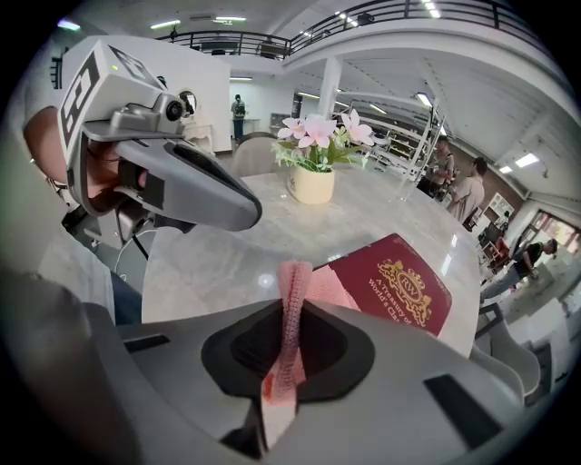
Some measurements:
Please tell me the depth of the book near (399, 284) as seen from the camera.

approximately 0.142 meters

Quick one: depth of the cloth near (292, 301)?

approximately 0.093 meters

How far does the camera sit from the point at (278, 311)?

approximately 0.085 meters

Estimate the camera's range to the point at (240, 158).

approximately 0.558 meters

